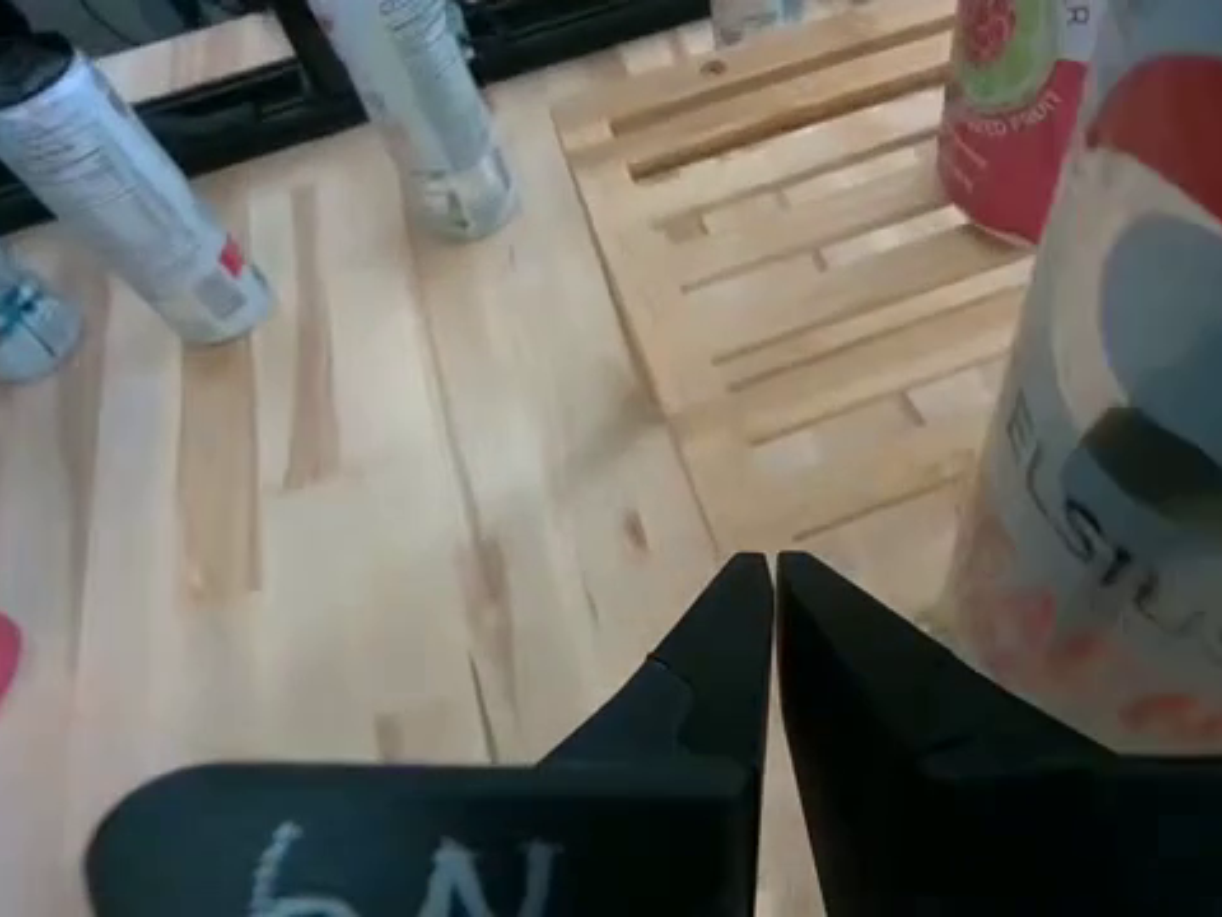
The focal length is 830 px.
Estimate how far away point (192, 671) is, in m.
0.363
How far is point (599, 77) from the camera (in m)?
0.560
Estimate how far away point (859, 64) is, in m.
0.265
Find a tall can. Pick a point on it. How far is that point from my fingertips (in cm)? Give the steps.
Where the fingertips would meet: at (786, 596), depth ~ 10.9 cm
Tall can: at (57, 123), depth ~ 35.0 cm
Ahead = object depth - fingertip depth = 35.0 - 10.9 = 24.1 cm
Right of the fingertips ~ -28.8 cm
Down from the fingertips ~ -16.0 cm
Distance = sqrt(ahead**2 + right**2 + down**2) = sqrt(24.1**2 + (-28.8)**2 + (-16.0)**2) = 40.8 cm
